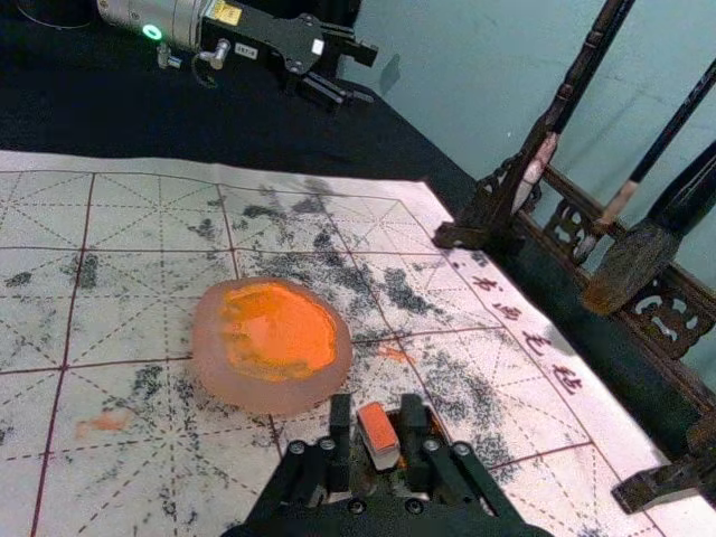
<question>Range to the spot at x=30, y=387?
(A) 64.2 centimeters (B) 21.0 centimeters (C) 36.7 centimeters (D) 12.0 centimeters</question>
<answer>B</answer>
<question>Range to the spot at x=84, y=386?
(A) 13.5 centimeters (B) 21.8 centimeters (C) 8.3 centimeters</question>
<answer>B</answer>
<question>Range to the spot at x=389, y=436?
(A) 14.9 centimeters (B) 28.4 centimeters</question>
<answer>A</answer>
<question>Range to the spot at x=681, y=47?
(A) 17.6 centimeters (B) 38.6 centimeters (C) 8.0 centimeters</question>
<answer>B</answer>
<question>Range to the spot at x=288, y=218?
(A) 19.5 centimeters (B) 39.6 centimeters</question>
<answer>B</answer>
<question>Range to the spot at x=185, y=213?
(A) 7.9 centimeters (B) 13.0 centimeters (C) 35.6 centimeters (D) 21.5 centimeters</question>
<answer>C</answer>
